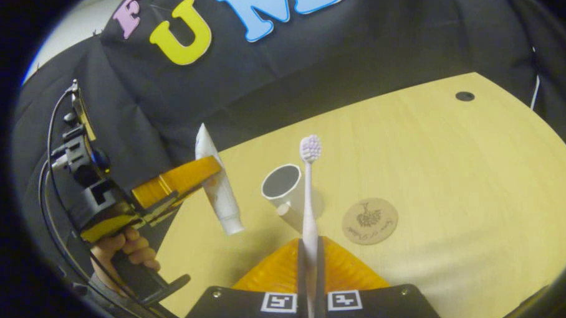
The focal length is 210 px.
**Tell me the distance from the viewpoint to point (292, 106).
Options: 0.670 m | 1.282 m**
0.670 m

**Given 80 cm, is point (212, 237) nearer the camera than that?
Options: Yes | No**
Yes

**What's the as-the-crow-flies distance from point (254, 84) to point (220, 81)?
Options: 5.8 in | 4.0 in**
5.8 in

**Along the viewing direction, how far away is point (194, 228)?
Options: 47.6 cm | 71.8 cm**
47.6 cm

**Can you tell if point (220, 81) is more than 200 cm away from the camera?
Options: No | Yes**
No

